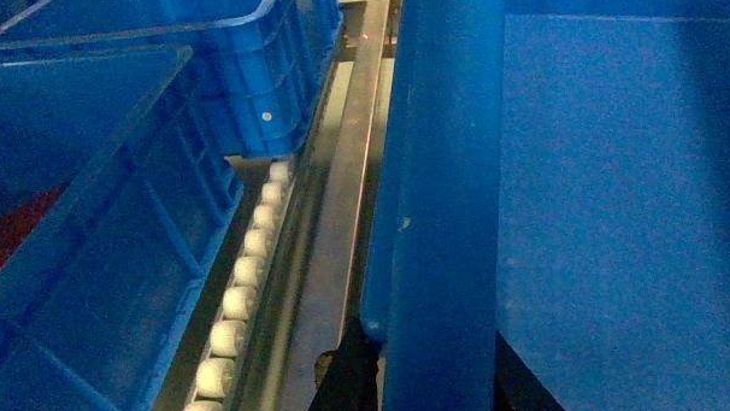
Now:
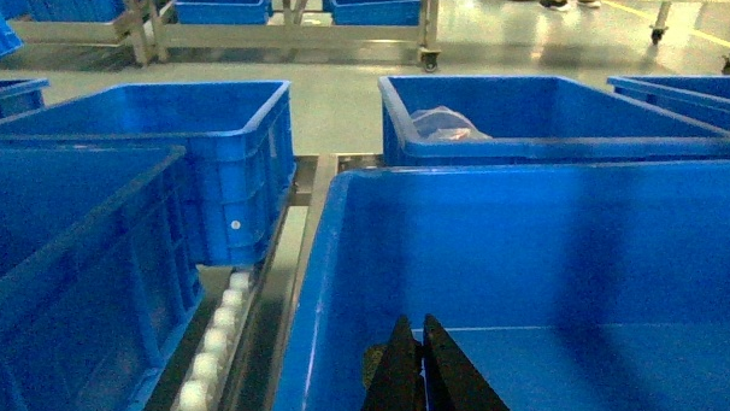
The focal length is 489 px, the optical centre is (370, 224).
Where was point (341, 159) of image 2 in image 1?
[392, 3]
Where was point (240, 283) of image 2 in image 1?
[279, 176]
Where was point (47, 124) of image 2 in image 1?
[68, 10]
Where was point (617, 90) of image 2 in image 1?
out of view
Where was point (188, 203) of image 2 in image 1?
[211, 98]
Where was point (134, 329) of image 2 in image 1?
[169, 251]
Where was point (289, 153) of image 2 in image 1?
[332, 2]
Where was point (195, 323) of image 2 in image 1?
[240, 218]
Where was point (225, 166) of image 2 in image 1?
[244, 58]
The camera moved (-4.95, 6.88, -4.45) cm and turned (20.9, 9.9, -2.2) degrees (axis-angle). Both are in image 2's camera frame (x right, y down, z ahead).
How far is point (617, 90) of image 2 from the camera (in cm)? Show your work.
In image 1: out of view, so can't triangulate
Estimated depth ≈ 89.9 cm
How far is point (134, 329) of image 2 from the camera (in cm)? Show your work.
In image 1: (169, 251)
Lens distortion: small
Without the rotation = (169, 251) rotated by (-20.9, -9.9, 2.2) degrees = (30, 444)
Parallax in y = 444 − 329 = 115 px
Pixels from centre = 444 − 224 = 220 px
Depth = (focal length × move down − pixels from centre × move ahead) / parallax = (489 × 6.88 − 220 × (-4.45)) / 115 = (3364.32 − (-979)) / 115 = 4343.32 / 115 = 37.8 cm
